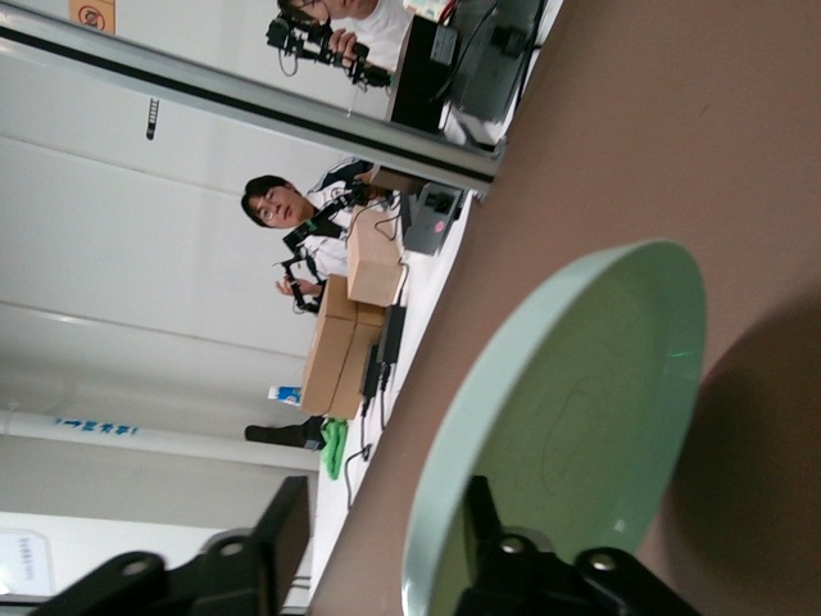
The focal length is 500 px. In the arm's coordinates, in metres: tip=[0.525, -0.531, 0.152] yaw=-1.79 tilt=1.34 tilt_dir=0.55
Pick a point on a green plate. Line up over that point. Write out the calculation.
Green plate: pixel (577, 422)
Where the gripper would land: (752, 535)
Offset right in the image ≈ 0.007 m (measured parallel to the ground, though from here the point appears left of the landing spot)
Offset up in the image ≈ 0.036 m
Image right, in the arm's axes = (cos(yaw), sin(yaw)) = (cos(-1.79), sin(-1.79)) = (-0.217, -0.976)
Image up, in the arm's axes = (-sin(yaw), cos(yaw)) = (0.976, -0.217)
Move = offset right × image right + offset up × image up = 0.007 × (-0.217, -0.976) + 0.036 × (0.976, -0.217) = (0.034, -0.015) m
Target = tip + move = (0.525, -0.531) + (0.034, -0.015) = (0.559, -0.546) m
Length of the move = √(0.034² + (-0.015)²) = 0.037 m
Lined up before moving (within 0.02 m)? 0.037 ≥ 0.02, so no
